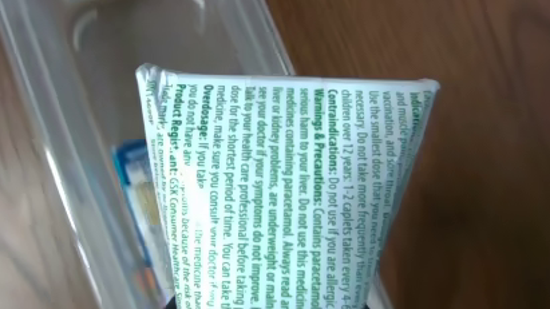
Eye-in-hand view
**distance from camera to the white box @ (287, 220)?**
around 0.065 m

**what is distance of the spot at pixel (339, 161) to the camera**
around 0.065 m

**Range to the spot at pixel (218, 169)?**
around 0.065 m

**depth from camera for the spot at pixel (469, 122)**
around 0.349 m

**Which object has the greater depth, the spot at pixel (258, 305) or the spot at pixel (79, 59)?**
the spot at pixel (79, 59)

**What is the depth value of the spot at pixel (398, 230)?**
around 0.329 m

